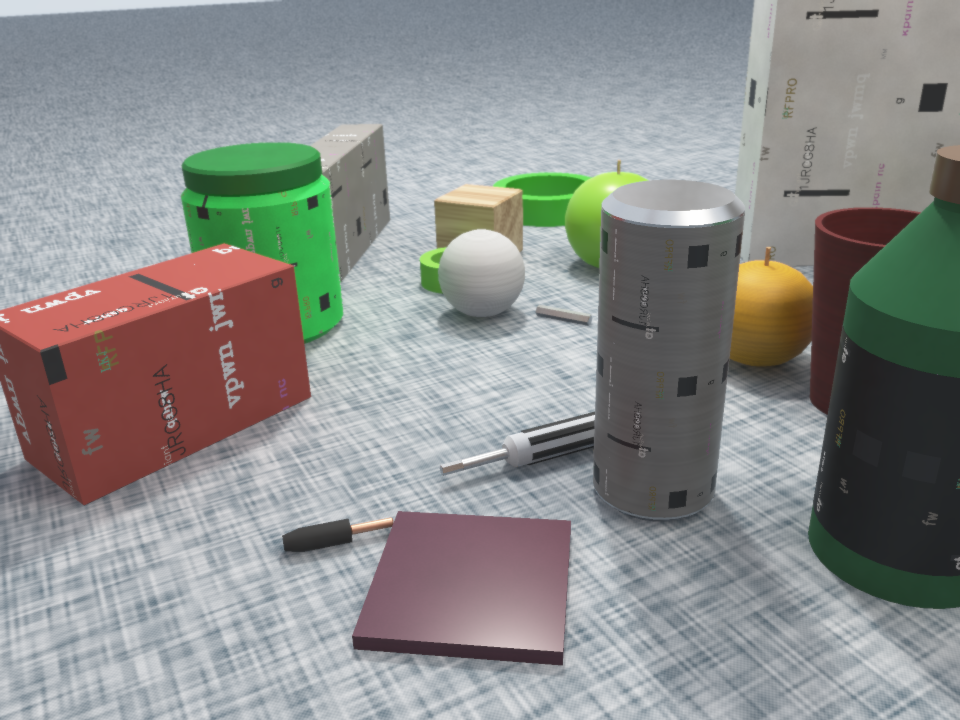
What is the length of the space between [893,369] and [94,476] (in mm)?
329

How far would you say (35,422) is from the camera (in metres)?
0.384

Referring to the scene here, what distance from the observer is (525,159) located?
0.975m

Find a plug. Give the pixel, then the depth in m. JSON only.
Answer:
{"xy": [329, 534], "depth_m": 0.344}

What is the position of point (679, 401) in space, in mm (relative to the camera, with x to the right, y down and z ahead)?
(77, 16, 328)

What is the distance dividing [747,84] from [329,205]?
1.074 ft

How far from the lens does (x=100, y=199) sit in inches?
34.33

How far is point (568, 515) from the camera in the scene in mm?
364

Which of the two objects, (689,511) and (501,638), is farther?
(689,511)

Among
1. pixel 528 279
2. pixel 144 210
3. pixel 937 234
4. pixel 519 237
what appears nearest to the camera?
pixel 937 234

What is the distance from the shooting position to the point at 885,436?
289 millimetres

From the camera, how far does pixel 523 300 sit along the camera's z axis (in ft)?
1.923

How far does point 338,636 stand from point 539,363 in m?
0.233

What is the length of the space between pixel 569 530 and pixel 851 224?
223 mm

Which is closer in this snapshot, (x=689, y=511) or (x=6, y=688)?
(x=6, y=688)

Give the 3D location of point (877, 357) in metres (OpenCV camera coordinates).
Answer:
(0.133, -0.001, 0.284)

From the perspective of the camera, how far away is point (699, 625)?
0.993 ft

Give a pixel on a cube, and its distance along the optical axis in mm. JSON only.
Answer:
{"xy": [479, 213], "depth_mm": 627}

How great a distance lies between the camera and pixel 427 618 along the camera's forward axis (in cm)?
30.1
